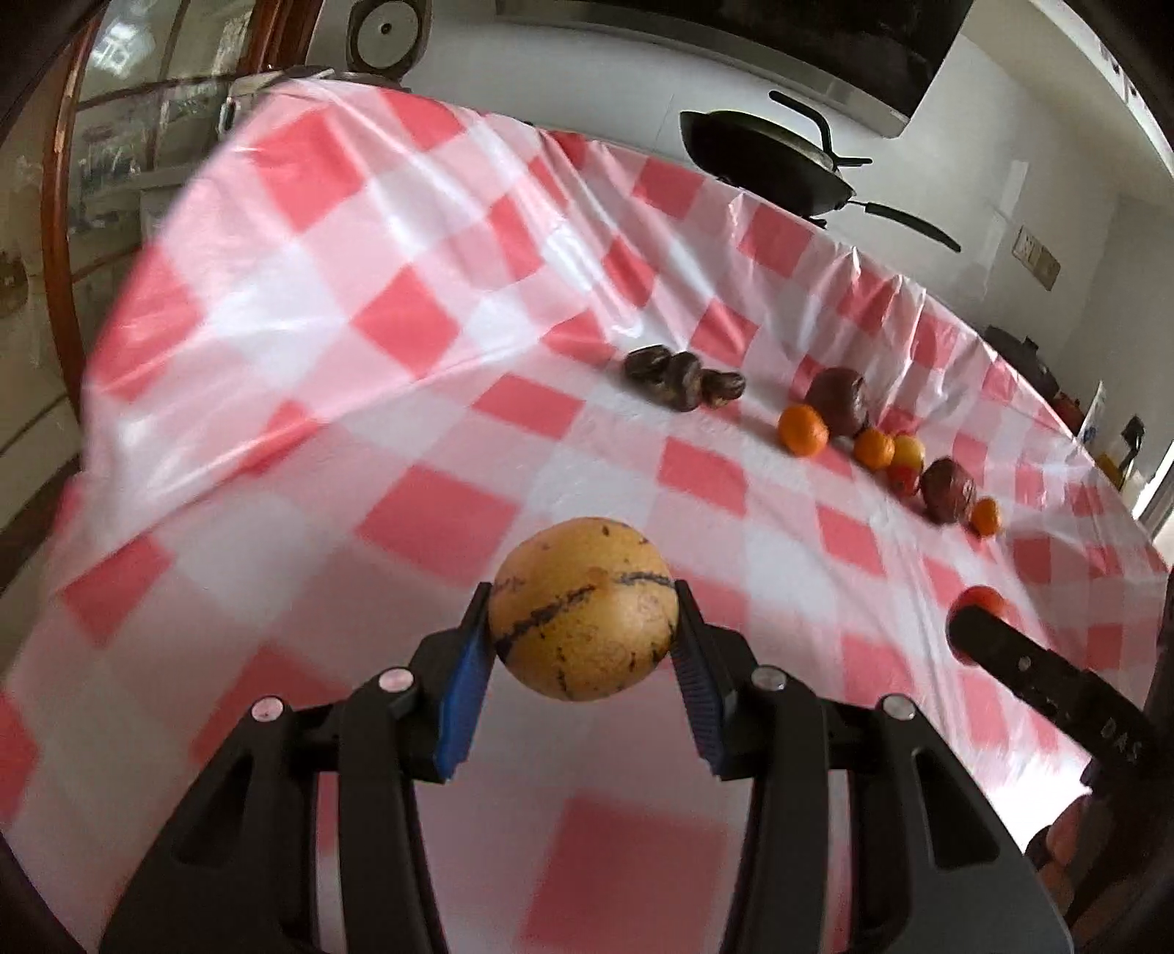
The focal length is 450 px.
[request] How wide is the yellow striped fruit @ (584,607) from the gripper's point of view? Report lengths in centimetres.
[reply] 4.3
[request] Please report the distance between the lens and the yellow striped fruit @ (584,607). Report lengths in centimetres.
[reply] 8.9
